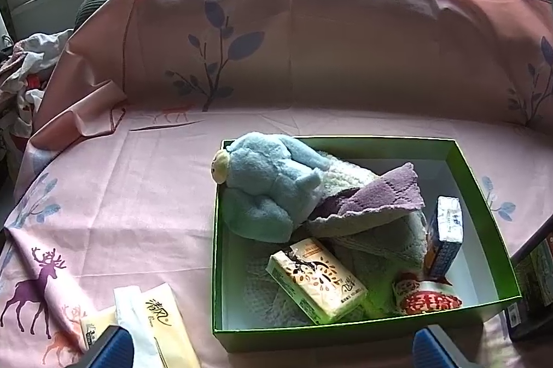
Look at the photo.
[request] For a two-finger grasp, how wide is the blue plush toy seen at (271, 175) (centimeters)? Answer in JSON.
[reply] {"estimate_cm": 9.9}
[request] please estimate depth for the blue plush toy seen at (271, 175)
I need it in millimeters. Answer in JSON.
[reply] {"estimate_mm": 283}
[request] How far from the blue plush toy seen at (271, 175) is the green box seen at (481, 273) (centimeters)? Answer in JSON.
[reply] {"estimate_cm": 23.8}
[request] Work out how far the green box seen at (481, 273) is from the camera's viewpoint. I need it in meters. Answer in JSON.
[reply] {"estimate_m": 0.304}
